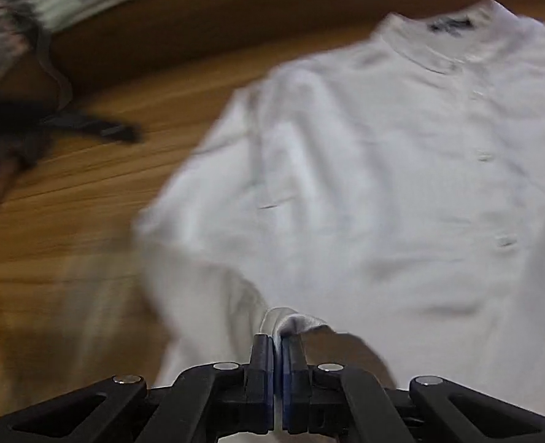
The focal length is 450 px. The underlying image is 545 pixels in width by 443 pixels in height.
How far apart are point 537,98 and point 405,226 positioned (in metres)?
0.193

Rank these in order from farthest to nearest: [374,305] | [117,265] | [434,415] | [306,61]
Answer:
[306,61], [117,265], [374,305], [434,415]

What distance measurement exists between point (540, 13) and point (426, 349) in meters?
0.478

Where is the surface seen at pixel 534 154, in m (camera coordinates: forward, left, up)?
(0.322, -0.210, 0.055)

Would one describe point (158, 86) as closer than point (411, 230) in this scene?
No

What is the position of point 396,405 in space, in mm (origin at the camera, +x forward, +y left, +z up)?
(80, -24, -35)

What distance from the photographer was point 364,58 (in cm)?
48.6

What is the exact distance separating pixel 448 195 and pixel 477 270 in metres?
0.068

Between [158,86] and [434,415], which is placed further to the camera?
[158,86]

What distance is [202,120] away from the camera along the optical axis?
1.732 ft

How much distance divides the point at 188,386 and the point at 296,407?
0.91 inches

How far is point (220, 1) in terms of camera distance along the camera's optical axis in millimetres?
582

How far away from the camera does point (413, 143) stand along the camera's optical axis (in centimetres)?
37.2

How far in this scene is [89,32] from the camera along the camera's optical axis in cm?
64.9

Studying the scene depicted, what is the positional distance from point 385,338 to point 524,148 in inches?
7.75

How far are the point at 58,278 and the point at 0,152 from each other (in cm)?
18.5

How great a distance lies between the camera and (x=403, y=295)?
285 mm

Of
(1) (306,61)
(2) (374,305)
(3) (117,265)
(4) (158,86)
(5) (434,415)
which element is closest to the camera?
(5) (434,415)

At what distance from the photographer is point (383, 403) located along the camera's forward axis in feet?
0.257

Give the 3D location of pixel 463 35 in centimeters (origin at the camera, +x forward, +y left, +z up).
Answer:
(46.7, -21.9, 21.6)

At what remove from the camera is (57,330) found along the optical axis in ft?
1.238

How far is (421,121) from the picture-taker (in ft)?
1.274

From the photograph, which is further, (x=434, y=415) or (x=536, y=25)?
(x=536, y=25)
